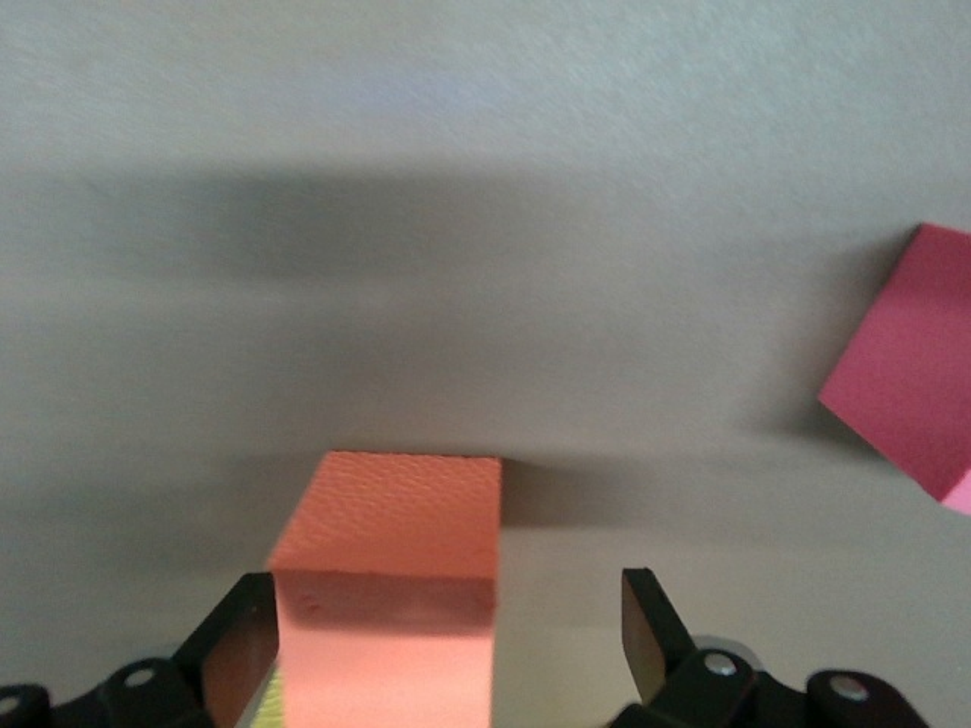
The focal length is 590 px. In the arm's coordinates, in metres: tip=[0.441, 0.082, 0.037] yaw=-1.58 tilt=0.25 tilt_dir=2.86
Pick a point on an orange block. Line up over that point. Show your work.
Orange block: at (386, 554)
Going straight down, the gripper lands at: (450, 579)
Error right in the image ~ -0.016 m
Error up in the image ~ 0.013 m
Image right, in the arm's axes = (cos(yaw), sin(yaw)) = (cos(-1.58), sin(-1.58)) = (-0.009, -1.000)
Image up, in the arm's axes = (-sin(yaw), cos(yaw)) = (1.000, -0.009)
Move = error right * image right + error up * image up = -0.016 * (-0.009, -1.000) + 0.013 * (1.000, -0.009) = (0.013, 0.016) m
Target = tip + move = (0.441, 0.082) + (0.013, 0.016) = (0.454, 0.098) m
Length of the move = sqrt(0.013**2 + 0.016**2) = 0.021 m
Lined up before moving (within 0.02 m)? 0.021 >= 0.02, so no
